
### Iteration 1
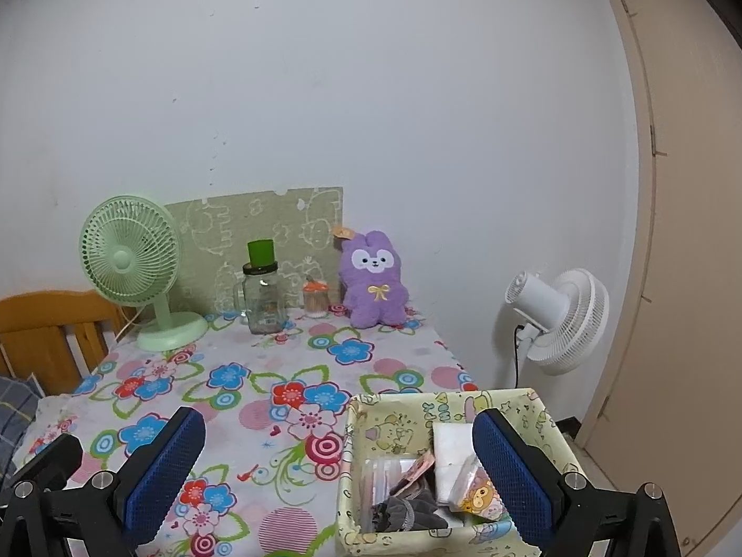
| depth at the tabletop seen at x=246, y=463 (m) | 0.34 |

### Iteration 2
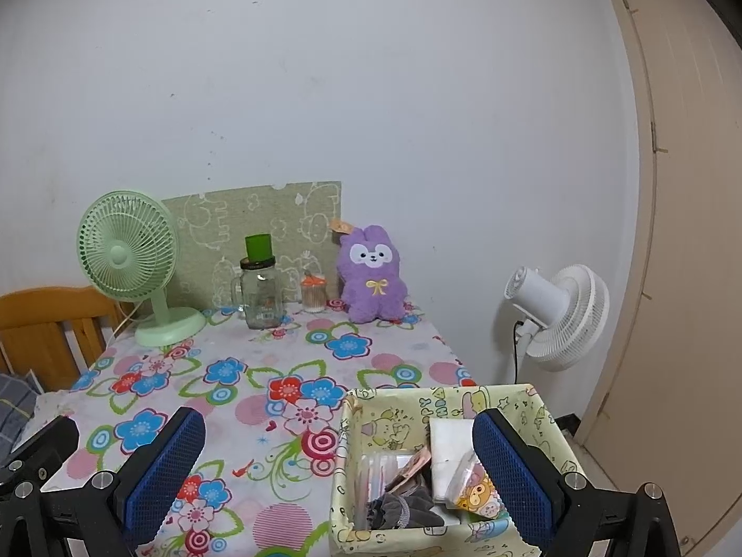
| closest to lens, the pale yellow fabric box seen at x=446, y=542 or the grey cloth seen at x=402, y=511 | pale yellow fabric box |
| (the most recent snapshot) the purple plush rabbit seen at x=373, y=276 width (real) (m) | 0.12 |
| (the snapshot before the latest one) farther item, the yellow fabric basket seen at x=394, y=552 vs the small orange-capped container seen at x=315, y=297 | small orange-capped container |
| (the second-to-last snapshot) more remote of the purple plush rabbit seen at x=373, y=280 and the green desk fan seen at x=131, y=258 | purple plush rabbit |
